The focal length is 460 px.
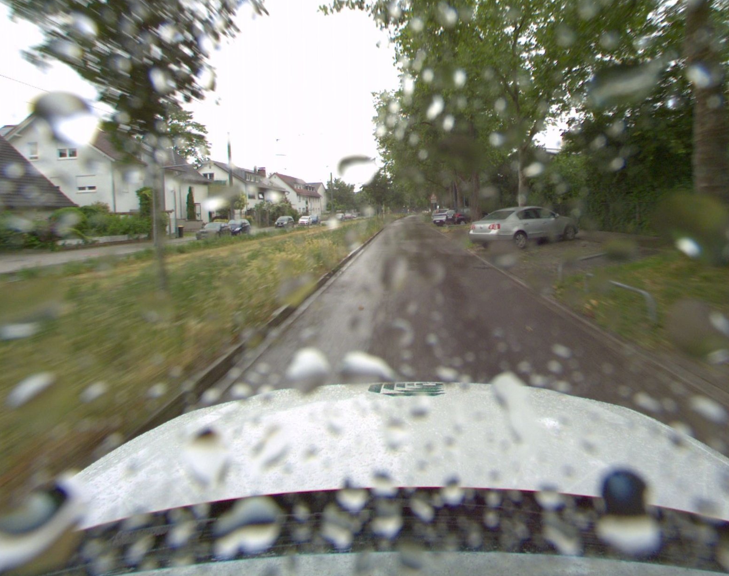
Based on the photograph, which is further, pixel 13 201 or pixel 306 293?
pixel 13 201

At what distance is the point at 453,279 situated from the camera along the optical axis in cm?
1014

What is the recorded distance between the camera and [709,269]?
722 cm

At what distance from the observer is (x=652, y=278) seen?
7.49 meters

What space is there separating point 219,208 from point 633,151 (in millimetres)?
52392

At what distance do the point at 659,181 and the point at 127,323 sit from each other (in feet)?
57.7

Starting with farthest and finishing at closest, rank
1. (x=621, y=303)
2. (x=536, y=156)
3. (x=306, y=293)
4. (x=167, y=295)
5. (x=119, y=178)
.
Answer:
(x=119, y=178), (x=536, y=156), (x=306, y=293), (x=621, y=303), (x=167, y=295)

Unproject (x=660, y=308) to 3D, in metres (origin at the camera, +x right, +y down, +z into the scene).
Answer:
(3.98, 0.29, 5.96)

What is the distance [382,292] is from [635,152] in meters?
13.7

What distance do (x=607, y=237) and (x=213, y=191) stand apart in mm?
64919

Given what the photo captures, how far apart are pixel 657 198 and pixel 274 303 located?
48.9ft

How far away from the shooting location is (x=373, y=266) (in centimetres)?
1298

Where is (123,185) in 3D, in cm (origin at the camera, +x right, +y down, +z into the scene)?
(-2134, -913, 4171)

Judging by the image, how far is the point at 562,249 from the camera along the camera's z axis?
1434cm

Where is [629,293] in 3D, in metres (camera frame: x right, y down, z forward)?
(4.00, 0.09, 6.68)

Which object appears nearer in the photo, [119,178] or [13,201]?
[13,201]

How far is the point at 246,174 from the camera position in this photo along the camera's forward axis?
72.5 m

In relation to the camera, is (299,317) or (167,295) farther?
(299,317)

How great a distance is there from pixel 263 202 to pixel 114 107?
69.1 m

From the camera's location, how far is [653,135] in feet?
47.2

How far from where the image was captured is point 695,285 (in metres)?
6.63

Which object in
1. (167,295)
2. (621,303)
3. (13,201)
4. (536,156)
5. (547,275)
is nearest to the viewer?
(167,295)

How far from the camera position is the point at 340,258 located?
13.9 meters
